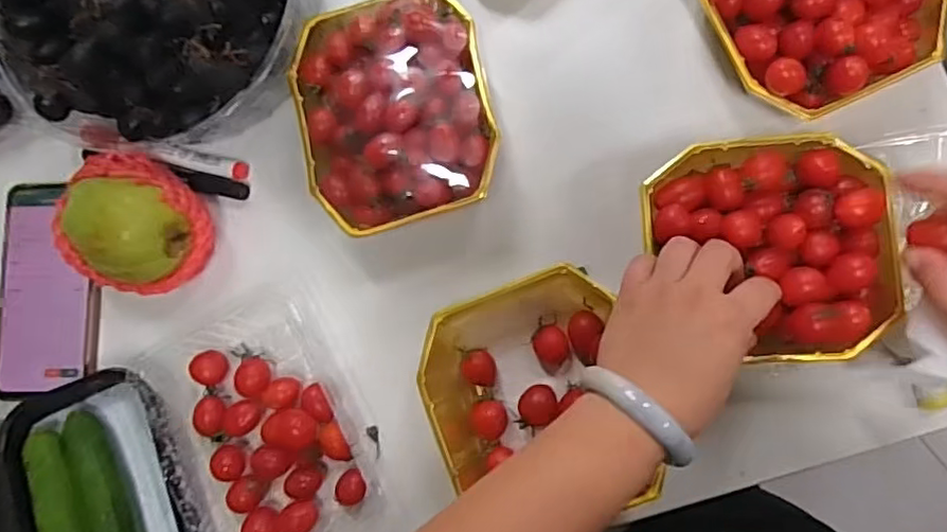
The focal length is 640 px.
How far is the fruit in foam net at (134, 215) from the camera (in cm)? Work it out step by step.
Opposite edges: (52, 225), (216, 225)
Real span ≈ 11.5 cm
Apparent span = 216 - 52 = 164 px
Depth = focal length * real span / apparent span = 640 * 11.5 / 164 = 44.9 cm
